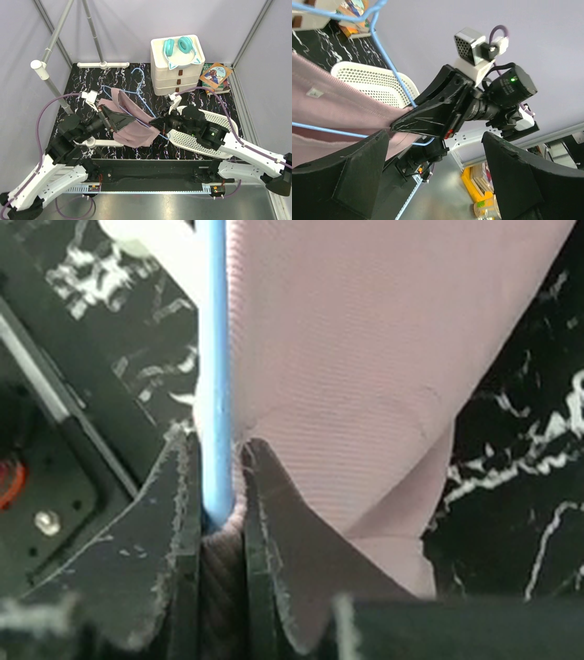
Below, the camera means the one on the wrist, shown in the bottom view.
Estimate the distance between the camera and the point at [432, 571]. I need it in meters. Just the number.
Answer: 0.406
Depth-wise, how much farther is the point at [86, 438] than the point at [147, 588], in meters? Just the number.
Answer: 0.425
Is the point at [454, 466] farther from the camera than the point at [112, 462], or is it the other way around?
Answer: point at [112, 462]
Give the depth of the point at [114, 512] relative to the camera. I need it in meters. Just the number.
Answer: 0.487
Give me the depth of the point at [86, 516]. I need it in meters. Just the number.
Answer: 0.487
